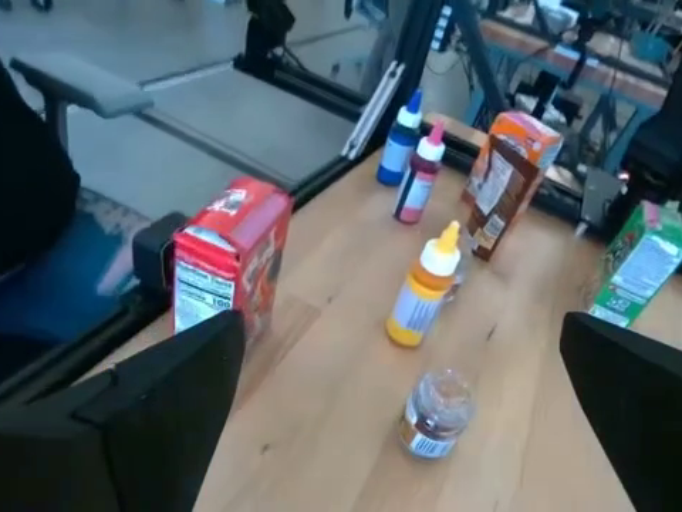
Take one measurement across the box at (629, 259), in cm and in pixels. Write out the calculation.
Actual size ≈ 6.5 cm
Opposite edges: (610, 245), (663, 284)
Size in pixels = √((663 - 610)² + (284 - 245)²) = 66 px
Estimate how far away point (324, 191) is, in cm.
54.7
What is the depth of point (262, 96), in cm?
274.5
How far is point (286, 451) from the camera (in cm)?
29.3
